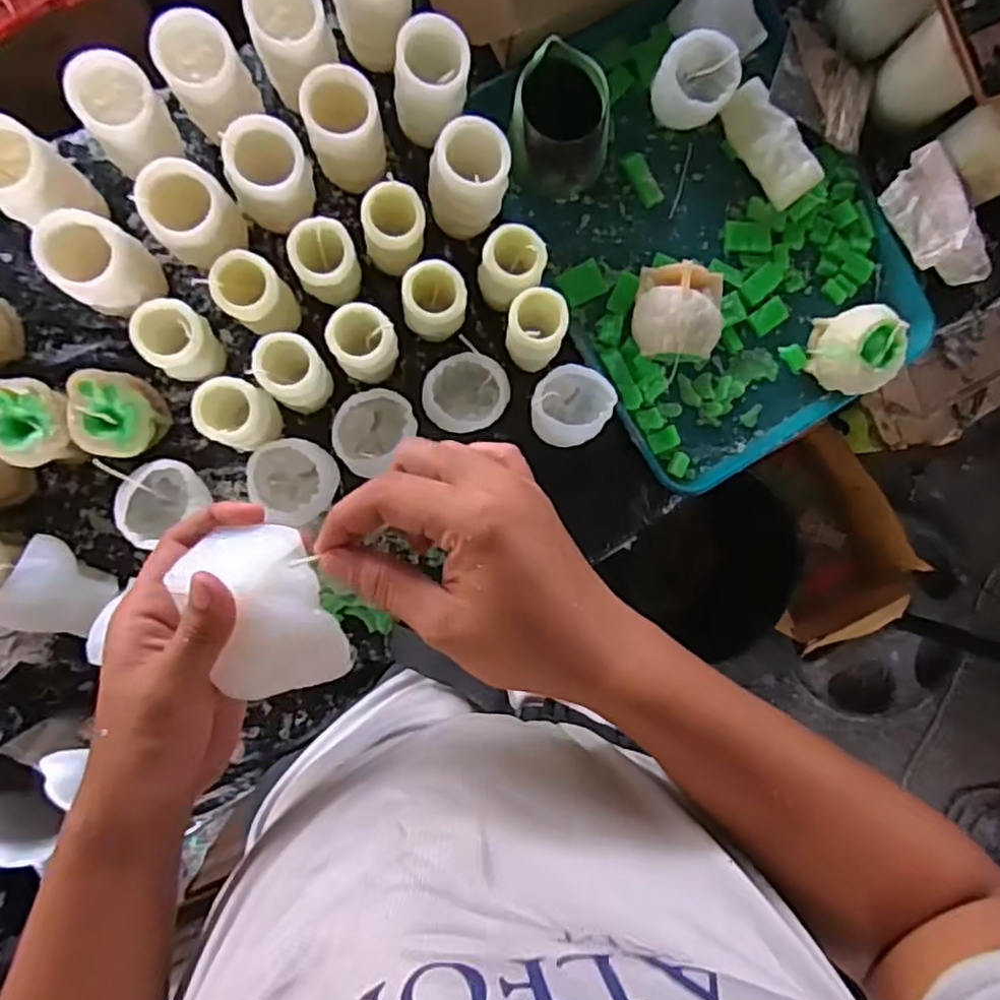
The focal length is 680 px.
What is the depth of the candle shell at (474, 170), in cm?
59.8
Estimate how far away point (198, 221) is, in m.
0.535
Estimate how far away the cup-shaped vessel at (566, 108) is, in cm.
60.2
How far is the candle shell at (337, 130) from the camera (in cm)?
56.4
